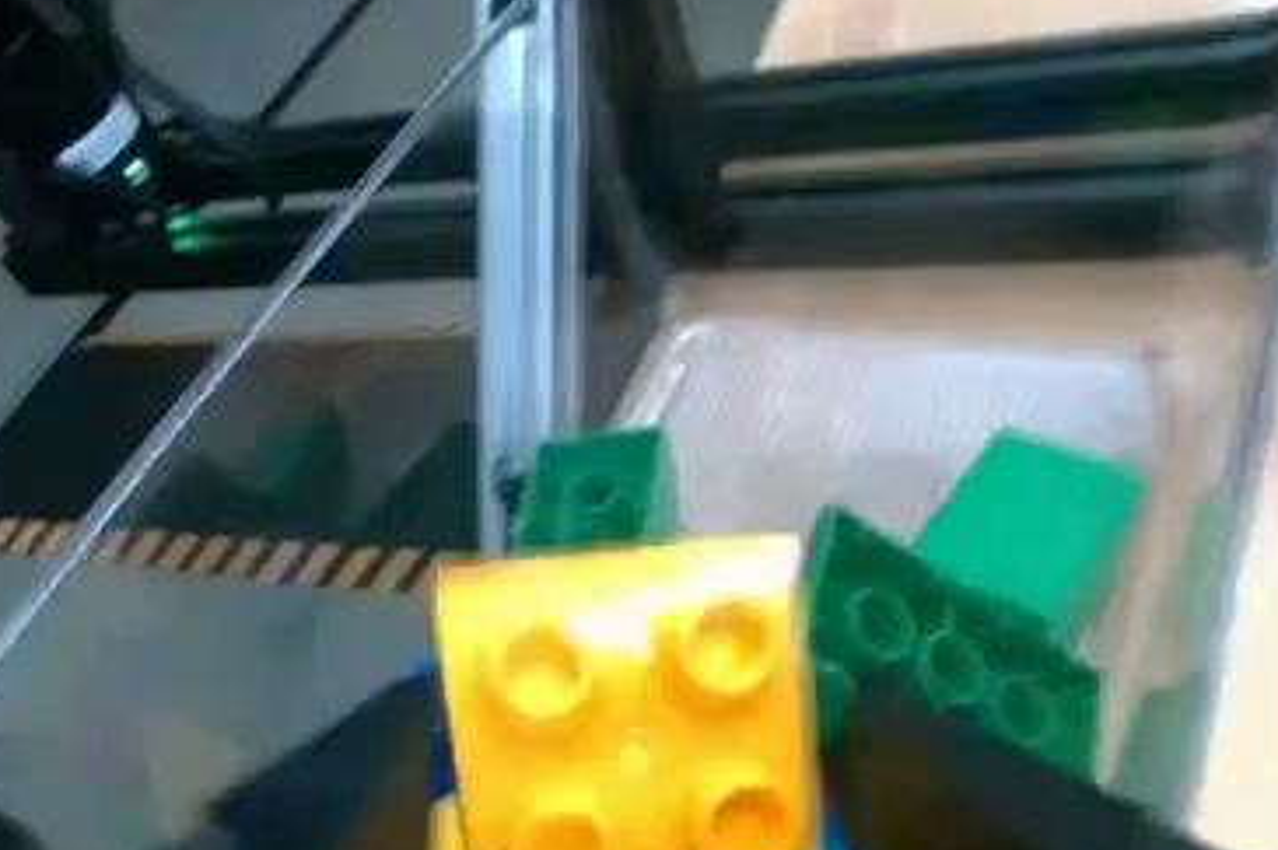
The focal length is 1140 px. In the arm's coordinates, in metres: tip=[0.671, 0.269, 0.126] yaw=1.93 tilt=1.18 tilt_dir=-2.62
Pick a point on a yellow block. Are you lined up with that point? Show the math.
Yellow block: at (624, 739)
Where the gripper would land if lowered straight down: (651, 715)
Error right in the image ≈ -0.002 m
Error up in the image ≈ -0.007 m
Image right, in the arm's axes = (cos(yaw), sin(yaw)) = (cos(1.93), sin(1.93)) = (-0.352, 0.936)
Image up, in the arm's axes = (-sin(yaw), cos(yaw)) = (-0.936, -0.352)
Move = error right × image right + error up × image up = -0.002 × (-0.352, 0.936) + (-0.007) × (-0.936, -0.352) = (0.007, 0.001) m
Goal = tip + move = (0.671, 0.269) + (0.007, 0.001) = (0.678, 0.270) m
Length of the move = √(0.007² + 0.001²) = 0.007 m
Lined up (within 0.02 m)? 0.007 < 0.02, so yes
